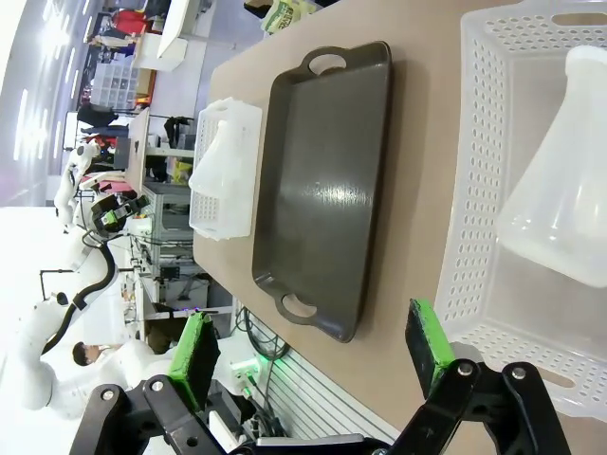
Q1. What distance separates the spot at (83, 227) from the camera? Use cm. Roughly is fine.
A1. 72 centimetres

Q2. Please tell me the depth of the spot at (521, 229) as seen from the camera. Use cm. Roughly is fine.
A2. 21 centimetres

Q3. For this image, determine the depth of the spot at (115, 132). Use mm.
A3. 3483 millimetres

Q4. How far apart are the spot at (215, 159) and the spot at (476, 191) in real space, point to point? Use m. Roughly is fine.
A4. 0.57 metres

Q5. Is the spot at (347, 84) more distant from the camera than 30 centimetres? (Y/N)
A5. Y

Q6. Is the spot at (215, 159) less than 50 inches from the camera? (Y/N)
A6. Y

